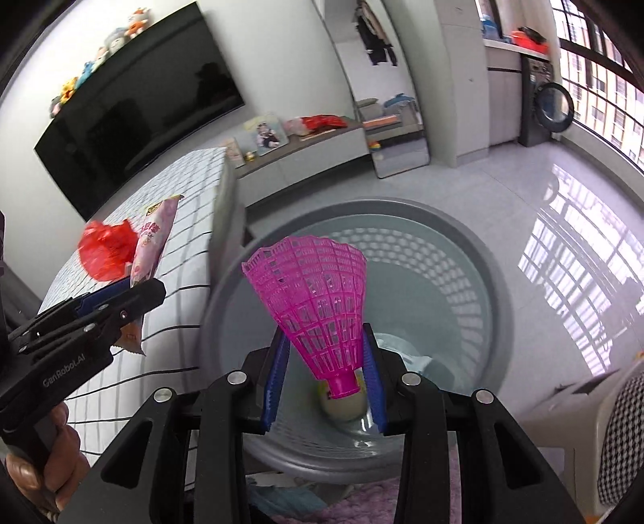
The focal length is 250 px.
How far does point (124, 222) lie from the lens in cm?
24.2

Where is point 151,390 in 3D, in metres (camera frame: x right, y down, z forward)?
(-0.142, 0.095, 0.152)

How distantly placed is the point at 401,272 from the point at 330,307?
0.217 m

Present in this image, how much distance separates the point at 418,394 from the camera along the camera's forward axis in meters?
0.068

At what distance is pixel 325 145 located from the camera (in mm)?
1255

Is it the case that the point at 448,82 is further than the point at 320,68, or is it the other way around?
the point at 320,68

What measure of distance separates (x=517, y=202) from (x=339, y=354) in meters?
1.512

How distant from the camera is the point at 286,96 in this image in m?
1.171

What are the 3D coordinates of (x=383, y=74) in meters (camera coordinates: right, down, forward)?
(0.351, -1.165, 1.061)

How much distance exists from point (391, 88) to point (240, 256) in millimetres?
1487

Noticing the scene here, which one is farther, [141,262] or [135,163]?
[135,163]

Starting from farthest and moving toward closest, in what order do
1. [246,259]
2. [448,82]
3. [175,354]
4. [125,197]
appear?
[125,197] → [448,82] → [246,259] → [175,354]

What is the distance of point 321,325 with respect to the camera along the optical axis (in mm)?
101

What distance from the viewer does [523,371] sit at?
23.70 inches

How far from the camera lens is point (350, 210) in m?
0.266

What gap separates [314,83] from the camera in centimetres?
114.8

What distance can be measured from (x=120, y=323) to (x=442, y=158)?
1.792 m
